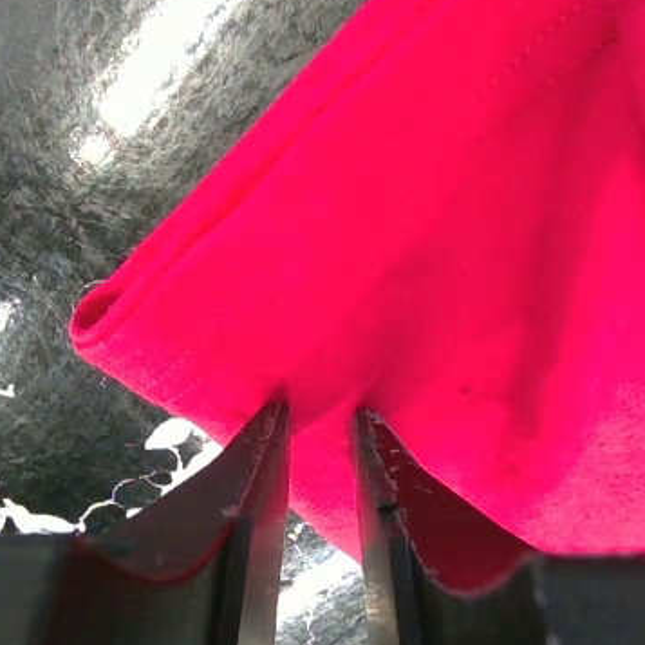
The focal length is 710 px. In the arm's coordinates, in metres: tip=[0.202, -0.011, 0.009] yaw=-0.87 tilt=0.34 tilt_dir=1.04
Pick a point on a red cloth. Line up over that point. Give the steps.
Red cloth: at (570, 215)
Where the gripper would land: (320, 431)
Gap right in the image ≈ 0.042 m
Gap up in the image ≈ 0.051 m
Image right, in the arm's axes = (cos(yaw), sin(yaw)) = (cos(-0.87), sin(-0.87)) = (0.645, -0.764)
Image up, in the arm's axes = (-sin(yaw), cos(yaw)) = (0.764, 0.645)
Move = gap right × image right + gap up × image up = 0.042 × (0.645, -0.764) + 0.051 × (0.764, 0.645) = (0.066, 0.001) m
Goal = tip + move = (0.202, -0.011) + (0.066, 0.001) = (0.268, -0.010) m
Length of the move = √(0.066² + 0.001²) = 0.066 m
Lined up to begin with (within 0.02 m)? 0.066 ≥ 0.02, so no
